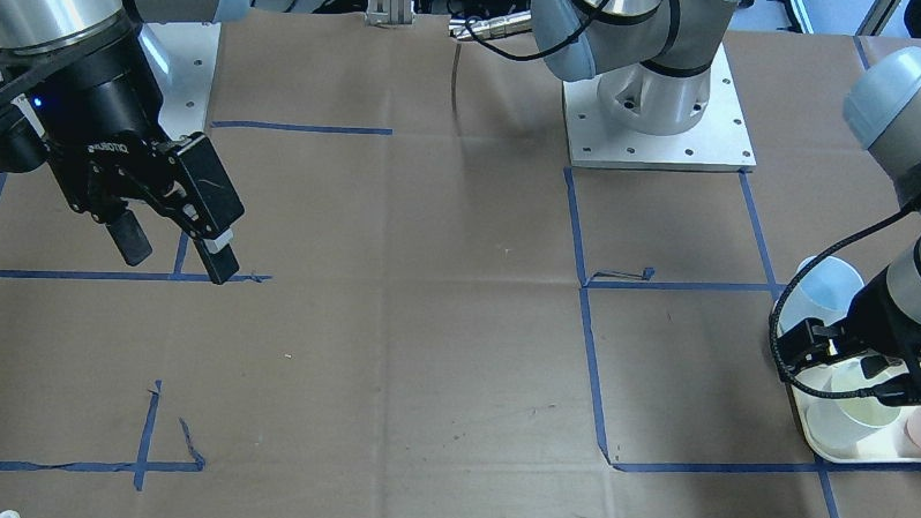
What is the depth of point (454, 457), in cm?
86.3
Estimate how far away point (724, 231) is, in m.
1.038
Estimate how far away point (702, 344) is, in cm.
95.1
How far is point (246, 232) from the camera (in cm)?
99.7
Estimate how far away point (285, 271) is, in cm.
97.6
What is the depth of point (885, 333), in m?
0.689
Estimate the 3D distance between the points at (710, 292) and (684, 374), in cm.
12.4
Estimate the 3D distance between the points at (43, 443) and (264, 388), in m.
0.235
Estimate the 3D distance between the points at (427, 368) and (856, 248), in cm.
58.0
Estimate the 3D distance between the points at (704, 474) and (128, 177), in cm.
64.7
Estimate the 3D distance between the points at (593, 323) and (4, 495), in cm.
66.6
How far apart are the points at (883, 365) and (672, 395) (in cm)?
21.4
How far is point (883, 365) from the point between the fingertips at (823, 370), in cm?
5.5
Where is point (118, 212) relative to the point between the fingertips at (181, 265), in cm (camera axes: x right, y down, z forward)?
-4.6, -3.8, -0.2
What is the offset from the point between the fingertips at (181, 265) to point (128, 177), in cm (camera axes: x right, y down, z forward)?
-0.9, -4.9, -7.6
